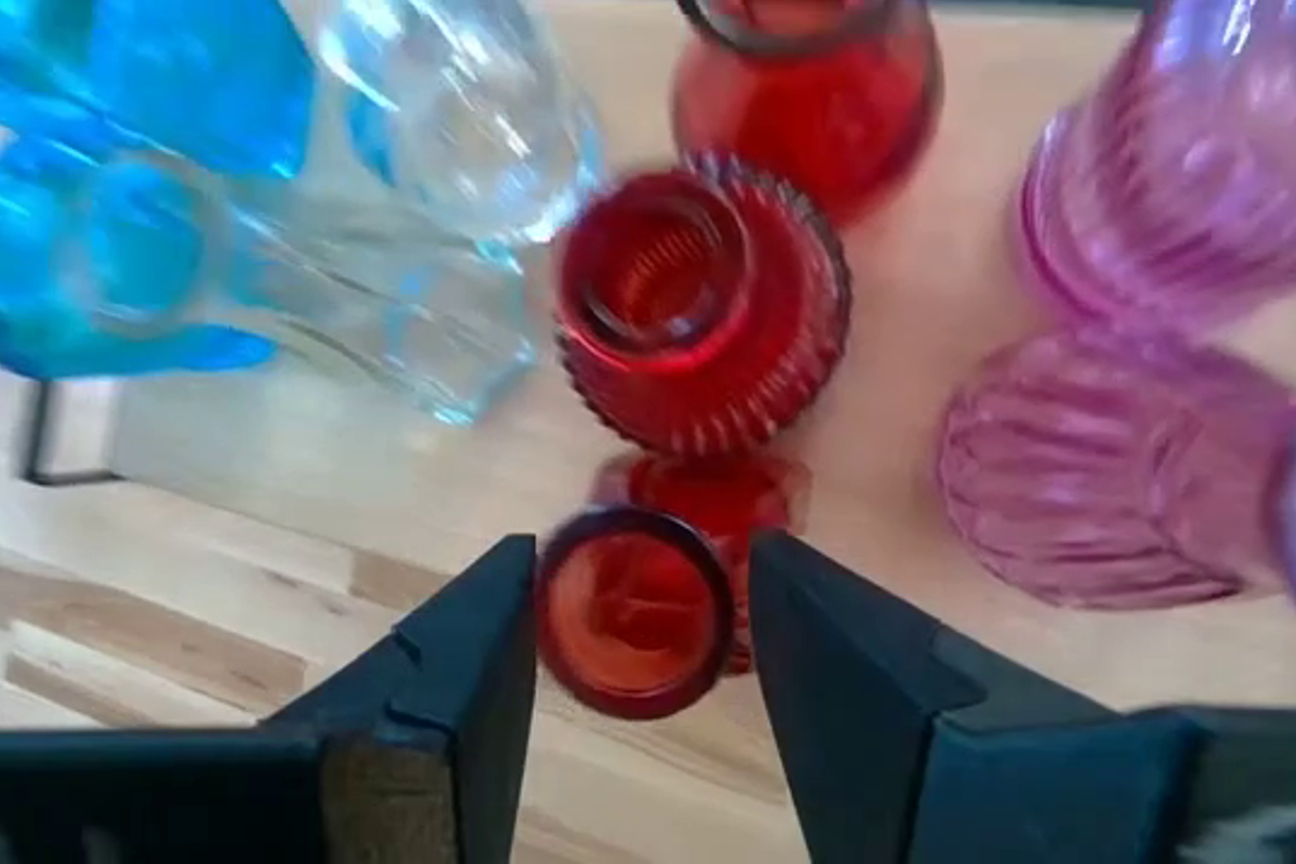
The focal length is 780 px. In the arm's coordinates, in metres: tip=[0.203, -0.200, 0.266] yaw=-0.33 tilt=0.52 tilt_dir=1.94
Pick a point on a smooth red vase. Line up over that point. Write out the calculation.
Smooth red vase: pixel (643, 561)
Spot straight below the gripper: (678, 545)
Gap right in the image ≈ -0.006 m
Gap up in the image ≈ -0.002 m
Image right, in the arm's axes = (cos(yaw), sin(yaw)) = (cos(-0.33), sin(-0.33)) = (0.946, -0.324)
Image up, in the arm's axes = (-sin(yaw), cos(yaw)) = (0.324, 0.946)
Move = gap right · image right + gap up · image up = -0.006 · (0.946, -0.324) + (-0.002) · (0.324, 0.946) = (-0.006, 0.000) m
New position = tip + move = (0.203, -0.200) + (-0.006, 0.000) = (0.197, -0.200) m
Length of the move = √((-0.006)² + 0.000²) = 0.006 m
Lined up already (within 0.02 m)? 0.006 < 0.02, so yes
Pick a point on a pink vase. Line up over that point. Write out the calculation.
Pink vase: pixel (1116, 430)
Spot straight below the gripper: (678, 545)
Gap right in the image ≈ 0.071 m
Gap up in the image ≈ 0.020 m
Image right, in the arm's axes = (cos(yaw), sin(yaw)) = (cos(-0.33), sin(-0.33)) = (0.946, -0.324)
Image up, in the arm's axes = (-sin(yaw), cos(yaw)) = (0.324, 0.946)
Move = gap right · image right + gap up · image up = 0.071 · (0.946, -0.324) + 0.020 · (0.324, 0.946) = (0.074, -0.004) m
New position = tip + move = (0.203, -0.200) + (0.074, -0.004) = (0.277, -0.204) m
Length of the move = √(0.074² + (-0.004)²) = 0.074 m
Lined up already (within 0.02 m)? 0.074 ≥ 0.02, so no
